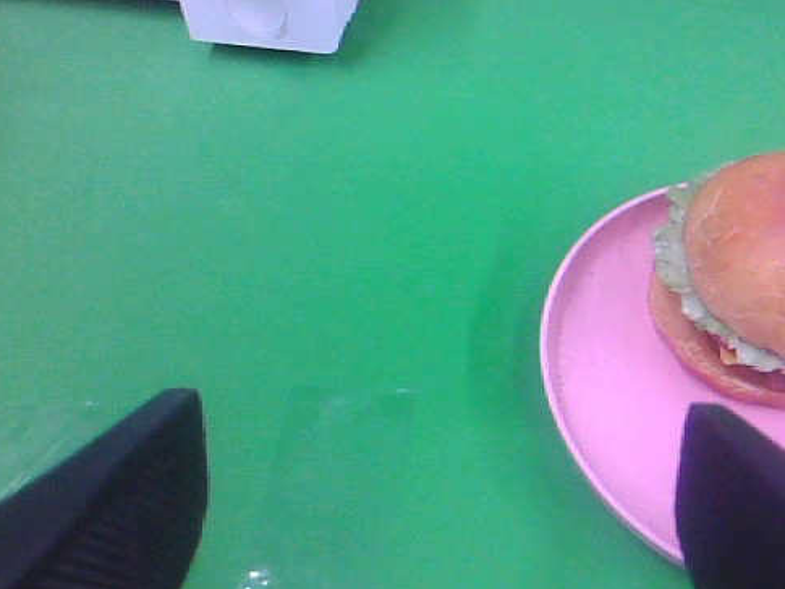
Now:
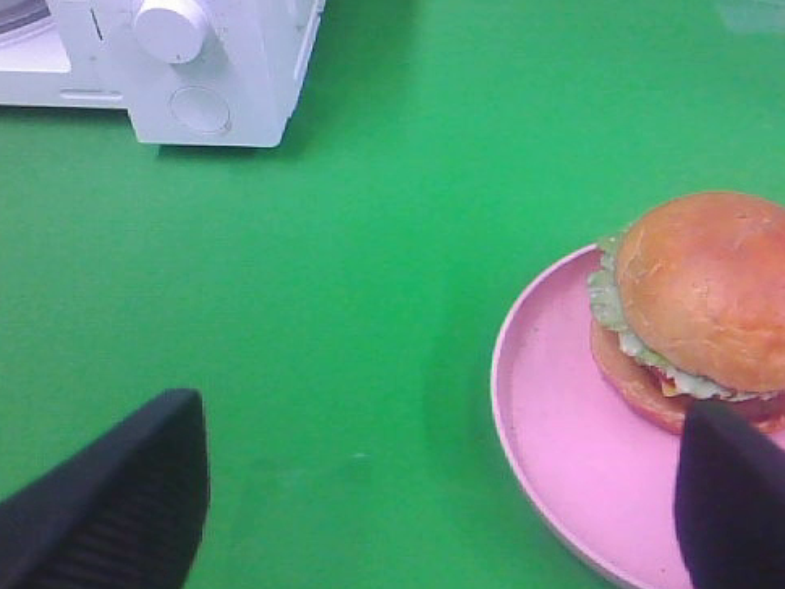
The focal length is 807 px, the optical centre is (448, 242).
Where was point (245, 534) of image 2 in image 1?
[286, 460]
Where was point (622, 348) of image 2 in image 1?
[683, 310]
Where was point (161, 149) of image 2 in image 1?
[214, 47]
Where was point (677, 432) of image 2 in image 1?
[729, 396]
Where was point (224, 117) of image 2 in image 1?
[280, 19]
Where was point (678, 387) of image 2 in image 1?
[740, 357]
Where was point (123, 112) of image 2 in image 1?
[176, 4]
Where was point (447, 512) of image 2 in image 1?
[487, 456]
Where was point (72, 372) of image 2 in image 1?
[121, 280]
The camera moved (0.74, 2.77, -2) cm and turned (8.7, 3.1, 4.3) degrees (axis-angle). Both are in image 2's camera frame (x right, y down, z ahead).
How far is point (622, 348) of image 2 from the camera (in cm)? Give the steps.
Match in image 1: (683, 310)
Lens distortion: small
Corrected for the turn = (683, 310) rotated by (-8.7, -3.1, -4.3) degrees = (650, 417)
Parallax in y = 417 - 348 = 69 px
Pixels from centre = 417 - 242 = 175 px
Depth = (focal length * move down - pixels from centre * move ahead) / parallax = (807 * 2.77 - 175 * (-2)) / 69 = (2235.39 - (-350)) / 69 = 2585.39 / 69 = 37.5 cm
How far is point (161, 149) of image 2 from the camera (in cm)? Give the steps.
Match in image 1: (214, 47)
Lens distortion: small
Corrected for the turn = (214, 47) rotated by (-8.7, -3.1, -4.3) degrees = (162, 190)
Parallax in y = 190 - 149 = 41 px
Pixels from centre = 190 - 242 = -52 px
Depth = (focal length * move down - pixels from centre * move ahead) / parallax = (807 * 2.77 - (-52) * (-2)) / 41 = (2235.39 - 104) / 41 = 2131.39 / 41 = 52.0 cm
